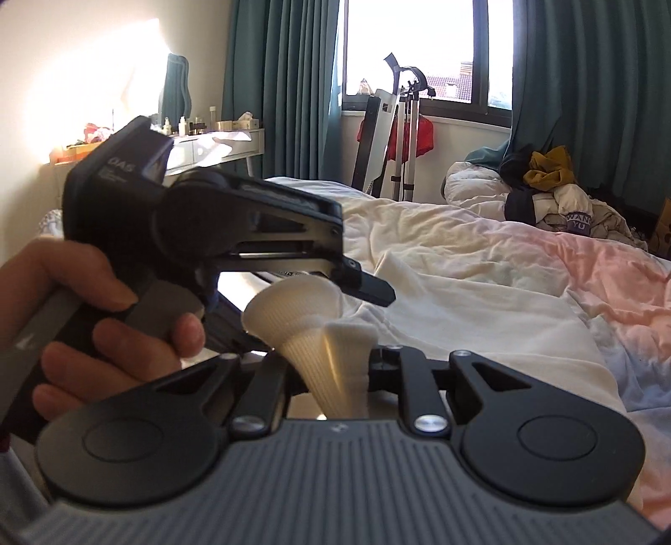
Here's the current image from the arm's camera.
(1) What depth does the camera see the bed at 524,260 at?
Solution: Approximately 0.45m.
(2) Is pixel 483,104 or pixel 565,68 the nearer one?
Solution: Looks like pixel 565,68.
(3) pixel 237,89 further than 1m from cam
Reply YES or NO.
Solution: YES
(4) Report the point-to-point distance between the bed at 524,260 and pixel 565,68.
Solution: About 1.35m apart.
